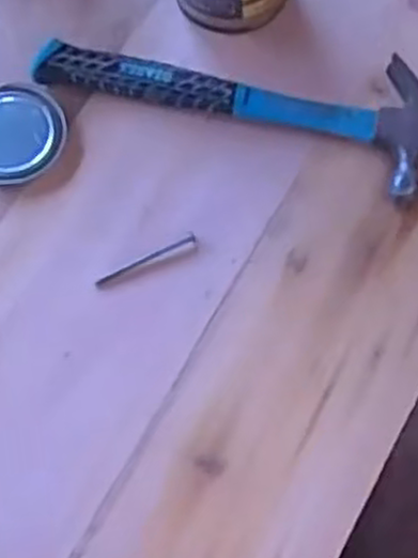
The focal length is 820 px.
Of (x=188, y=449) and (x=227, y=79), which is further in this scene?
(x=227, y=79)

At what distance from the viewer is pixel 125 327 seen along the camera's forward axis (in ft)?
1.731

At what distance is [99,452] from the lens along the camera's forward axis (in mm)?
501

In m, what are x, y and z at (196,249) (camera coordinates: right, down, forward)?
(-0.008, -0.020, 0.544)

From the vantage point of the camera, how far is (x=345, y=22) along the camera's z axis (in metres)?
0.592

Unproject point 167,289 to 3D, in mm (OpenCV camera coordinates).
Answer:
(-27, 7, 536)

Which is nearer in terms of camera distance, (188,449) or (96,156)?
(188,449)

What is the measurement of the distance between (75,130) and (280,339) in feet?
0.669

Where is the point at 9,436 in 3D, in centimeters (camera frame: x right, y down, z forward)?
(-12.1, 9.6, 50.4)

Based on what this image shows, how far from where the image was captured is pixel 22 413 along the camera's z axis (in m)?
0.508

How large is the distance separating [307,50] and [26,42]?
204 millimetres

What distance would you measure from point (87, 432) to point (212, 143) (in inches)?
8.26

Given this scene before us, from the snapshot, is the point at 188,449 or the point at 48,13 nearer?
the point at 188,449

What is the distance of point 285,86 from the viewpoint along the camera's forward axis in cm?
58.4

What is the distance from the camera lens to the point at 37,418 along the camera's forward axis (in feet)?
1.665

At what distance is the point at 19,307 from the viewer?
1.741 feet

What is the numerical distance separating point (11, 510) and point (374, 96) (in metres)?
0.366

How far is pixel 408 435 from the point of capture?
130.4cm

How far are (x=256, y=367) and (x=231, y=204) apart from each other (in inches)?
4.43

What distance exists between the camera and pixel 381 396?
0.508 m

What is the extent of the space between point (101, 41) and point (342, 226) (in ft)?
0.740
